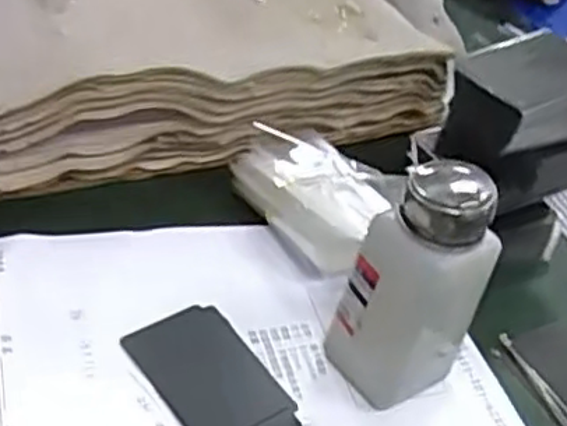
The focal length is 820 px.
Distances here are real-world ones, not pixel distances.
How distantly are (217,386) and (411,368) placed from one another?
3.89 inches

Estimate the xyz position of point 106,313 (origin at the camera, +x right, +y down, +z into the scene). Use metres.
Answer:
(-0.097, 0.055, 0.440)

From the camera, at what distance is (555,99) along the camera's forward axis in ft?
1.596

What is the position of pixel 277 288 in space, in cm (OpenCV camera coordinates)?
(-0.4, 4.5, 48.7)

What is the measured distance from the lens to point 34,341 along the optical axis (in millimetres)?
417

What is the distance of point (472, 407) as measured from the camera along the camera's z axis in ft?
1.443

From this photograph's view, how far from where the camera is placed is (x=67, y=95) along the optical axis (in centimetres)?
47.8

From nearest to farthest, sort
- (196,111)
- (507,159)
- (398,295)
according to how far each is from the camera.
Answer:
(398,295), (507,159), (196,111)

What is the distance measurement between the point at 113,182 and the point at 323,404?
206 mm

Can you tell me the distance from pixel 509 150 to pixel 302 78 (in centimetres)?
14.5

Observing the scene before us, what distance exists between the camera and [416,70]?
23.37 inches

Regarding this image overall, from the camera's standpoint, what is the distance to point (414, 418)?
43.0 centimetres

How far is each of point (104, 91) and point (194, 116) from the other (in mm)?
68

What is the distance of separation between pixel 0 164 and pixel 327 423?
24.7 cm

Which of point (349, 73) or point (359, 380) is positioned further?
point (349, 73)

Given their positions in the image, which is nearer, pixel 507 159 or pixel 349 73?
pixel 507 159

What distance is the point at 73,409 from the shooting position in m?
0.393

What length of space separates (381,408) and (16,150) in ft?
0.853

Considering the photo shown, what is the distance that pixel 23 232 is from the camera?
0.471 meters

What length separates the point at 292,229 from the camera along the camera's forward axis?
1.642 ft

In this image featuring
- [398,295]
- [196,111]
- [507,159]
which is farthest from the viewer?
[196,111]

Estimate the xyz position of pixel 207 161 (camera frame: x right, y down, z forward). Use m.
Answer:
(-0.052, -0.035, 0.556)

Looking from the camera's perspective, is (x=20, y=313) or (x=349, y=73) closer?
(x=20, y=313)
